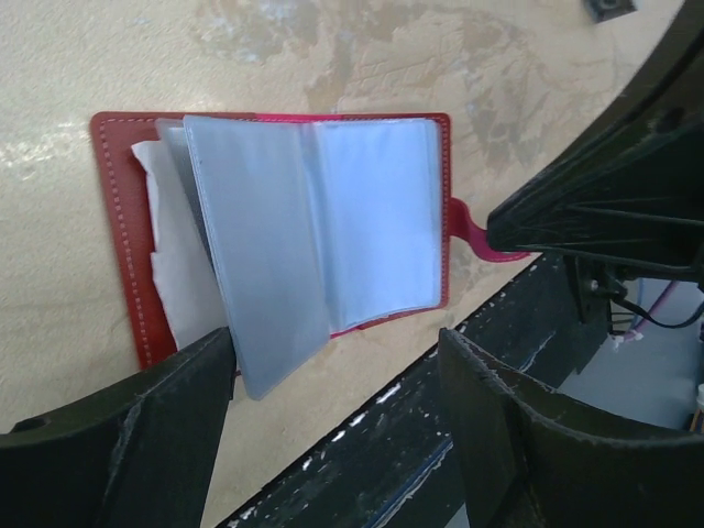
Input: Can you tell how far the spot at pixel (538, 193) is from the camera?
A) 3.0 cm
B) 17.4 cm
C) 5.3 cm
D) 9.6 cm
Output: B
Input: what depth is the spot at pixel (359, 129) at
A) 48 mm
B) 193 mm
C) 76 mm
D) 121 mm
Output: B
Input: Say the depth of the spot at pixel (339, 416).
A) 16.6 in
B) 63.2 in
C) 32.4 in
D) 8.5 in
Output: D
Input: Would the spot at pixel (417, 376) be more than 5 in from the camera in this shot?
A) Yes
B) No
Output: A
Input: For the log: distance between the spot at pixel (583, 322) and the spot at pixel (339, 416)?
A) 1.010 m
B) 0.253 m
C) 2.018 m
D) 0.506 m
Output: B
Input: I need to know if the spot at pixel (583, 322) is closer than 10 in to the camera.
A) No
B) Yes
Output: A
